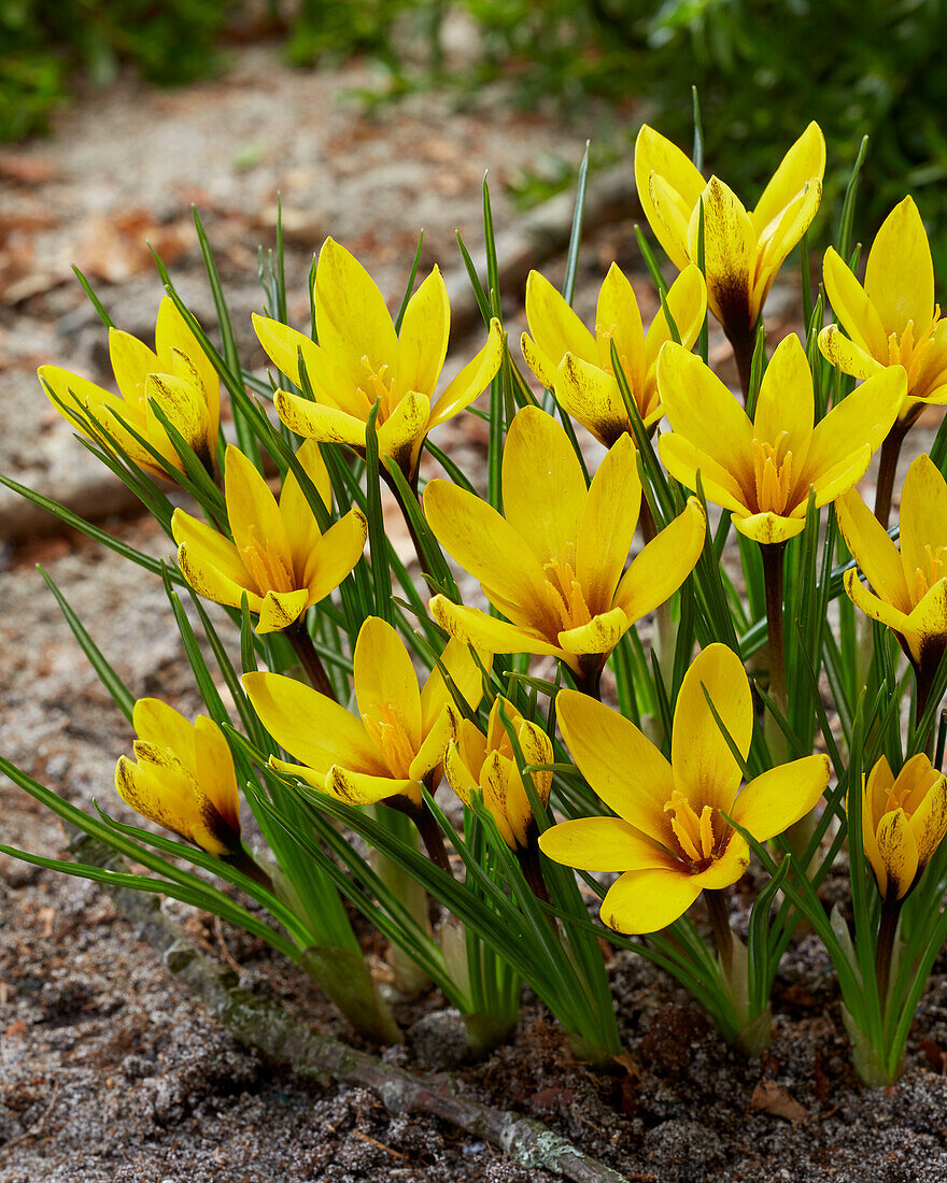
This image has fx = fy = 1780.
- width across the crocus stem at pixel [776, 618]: 3 mm
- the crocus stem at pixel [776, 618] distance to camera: 375 mm
